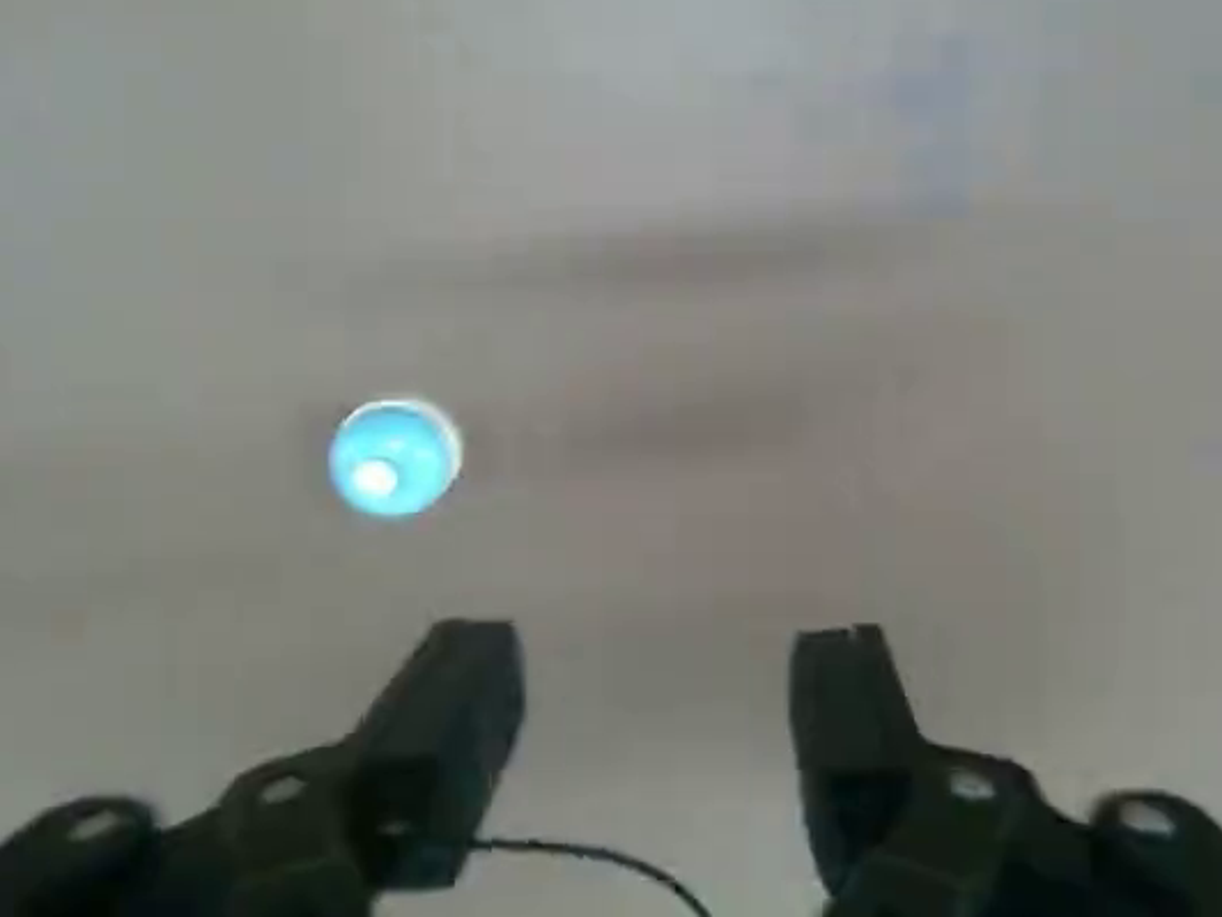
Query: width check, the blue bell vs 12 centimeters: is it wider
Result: Nope
